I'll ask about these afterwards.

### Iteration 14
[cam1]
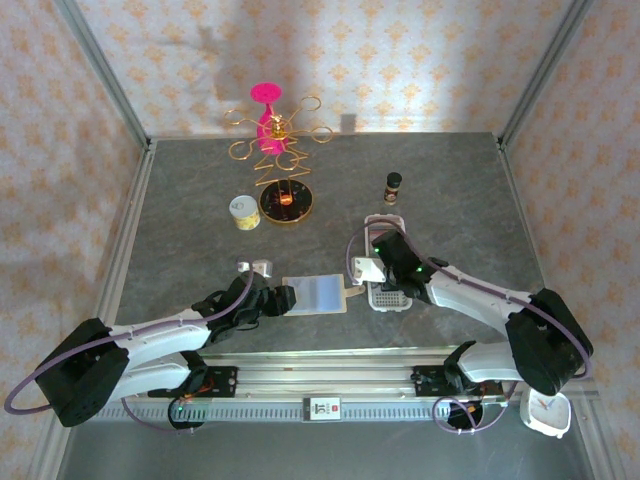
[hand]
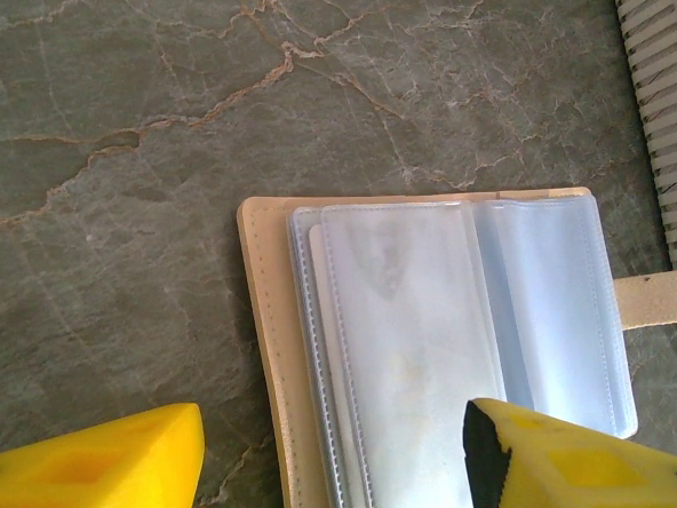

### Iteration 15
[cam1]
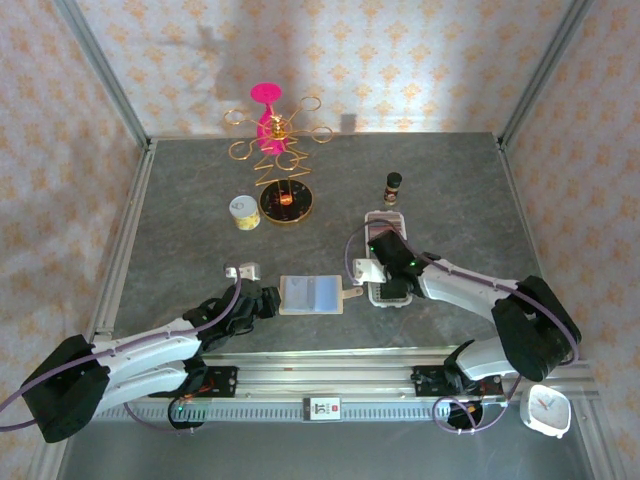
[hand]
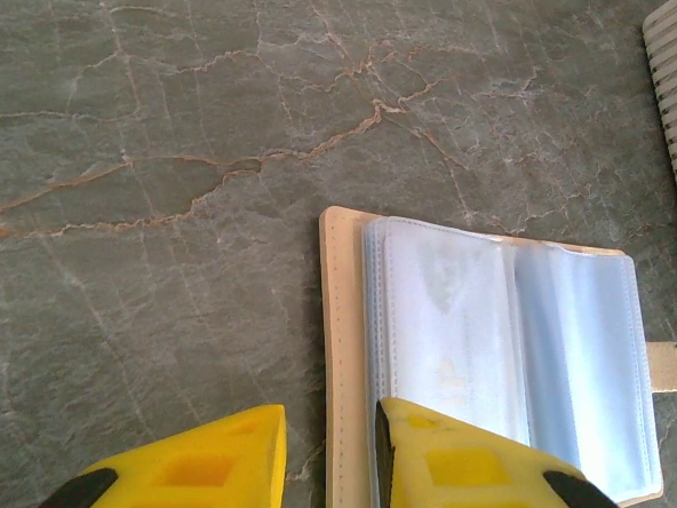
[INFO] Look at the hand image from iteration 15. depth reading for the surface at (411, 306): 13.4 centimeters.
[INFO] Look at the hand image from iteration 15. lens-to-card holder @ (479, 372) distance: 14.5 centimeters.
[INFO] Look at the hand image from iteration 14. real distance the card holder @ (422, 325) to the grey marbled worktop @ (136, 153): 8.8 centimeters.
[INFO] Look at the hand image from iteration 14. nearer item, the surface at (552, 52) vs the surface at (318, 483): The surface at (318, 483).
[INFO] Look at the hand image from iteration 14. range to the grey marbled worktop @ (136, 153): 10.7 centimeters.
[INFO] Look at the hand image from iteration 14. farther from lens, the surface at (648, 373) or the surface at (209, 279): The surface at (648, 373).
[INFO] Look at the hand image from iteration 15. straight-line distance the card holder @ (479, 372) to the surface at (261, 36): 12.9 centimeters.
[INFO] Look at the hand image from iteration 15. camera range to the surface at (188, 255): 11.7 centimeters.
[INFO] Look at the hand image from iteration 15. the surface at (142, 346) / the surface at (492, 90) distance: 17.5 centimeters.
